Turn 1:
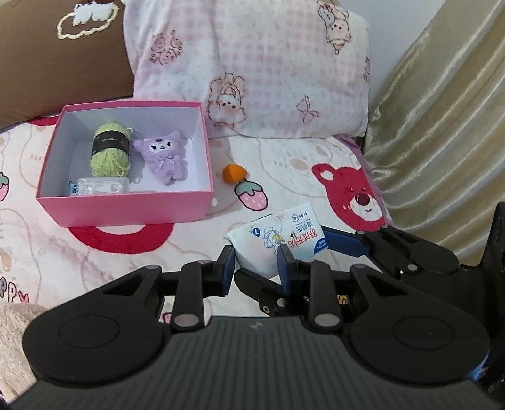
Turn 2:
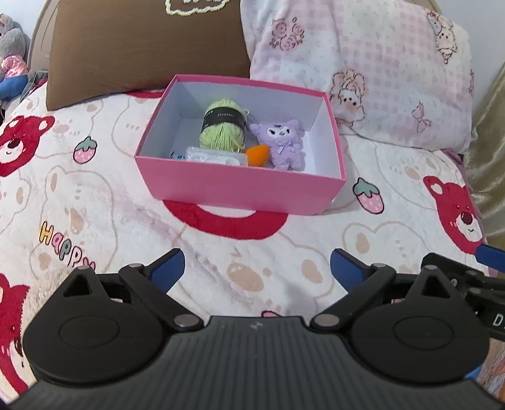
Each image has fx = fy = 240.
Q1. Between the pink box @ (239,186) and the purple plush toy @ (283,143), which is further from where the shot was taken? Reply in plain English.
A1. Of the purple plush toy @ (283,143) and the pink box @ (239,186), the more remote from the camera is the purple plush toy.

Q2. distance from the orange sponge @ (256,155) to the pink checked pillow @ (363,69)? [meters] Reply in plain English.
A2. The straight-line distance between the orange sponge @ (256,155) and the pink checked pillow @ (363,69) is 0.314m.

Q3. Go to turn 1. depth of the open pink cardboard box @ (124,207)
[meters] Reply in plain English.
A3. Seen from the camera, the open pink cardboard box @ (124,207) lies at a depth of 0.328m.

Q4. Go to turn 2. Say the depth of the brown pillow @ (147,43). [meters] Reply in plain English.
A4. From where the picture was taken, the brown pillow @ (147,43) is about 0.413m away.

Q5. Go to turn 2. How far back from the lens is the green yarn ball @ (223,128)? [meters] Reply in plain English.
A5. Judging by eye, the green yarn ball @ (223,128) is 0.374m from the camera.

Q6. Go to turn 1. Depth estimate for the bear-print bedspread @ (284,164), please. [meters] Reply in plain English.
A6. The depth at the bear-print bedspread @ (284,164) is 0.567m.

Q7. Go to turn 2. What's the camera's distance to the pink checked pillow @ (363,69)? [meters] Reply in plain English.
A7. In camera coordinates, the pink checked pillow @ (363,69) has a depth of 0.414m.

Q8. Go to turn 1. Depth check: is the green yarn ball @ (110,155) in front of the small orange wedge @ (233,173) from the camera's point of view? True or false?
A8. True.

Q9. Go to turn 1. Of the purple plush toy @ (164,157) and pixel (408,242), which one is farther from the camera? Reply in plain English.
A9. Of pixel (408,242) and the purple plush toy @ (164,157), the one farther from the camera is the purple plush toy @ (164,157).

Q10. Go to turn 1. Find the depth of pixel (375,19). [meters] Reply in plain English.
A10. Seen from the camera, pixel (375,19) lies at a depth of 0.551m.

